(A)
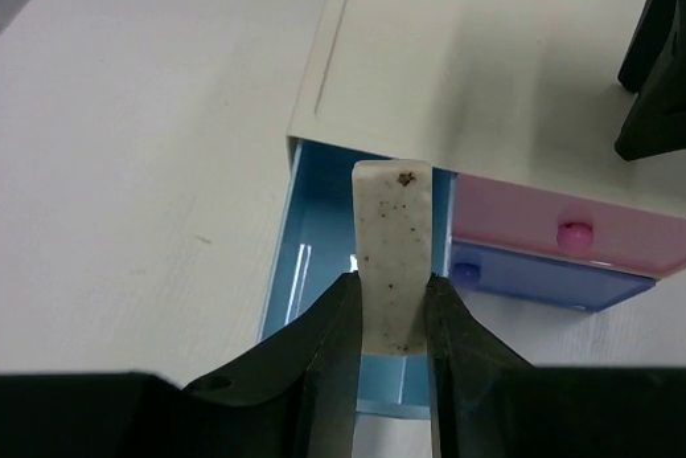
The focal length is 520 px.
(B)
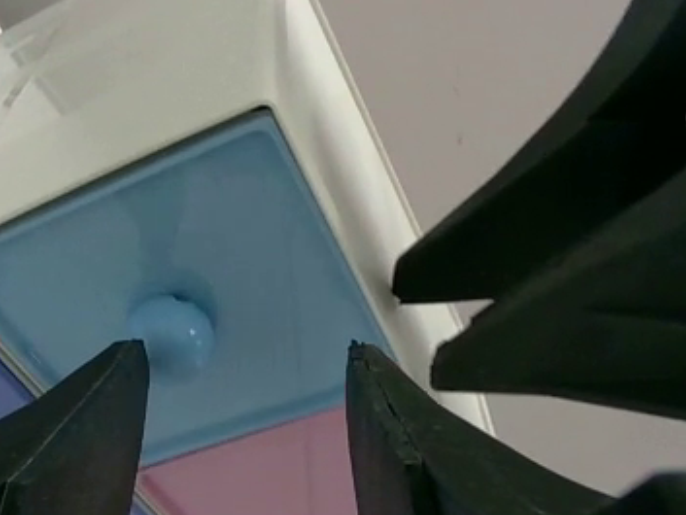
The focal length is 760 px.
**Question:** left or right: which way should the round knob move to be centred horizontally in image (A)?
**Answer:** Left.

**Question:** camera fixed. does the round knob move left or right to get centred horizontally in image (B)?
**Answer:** Right.

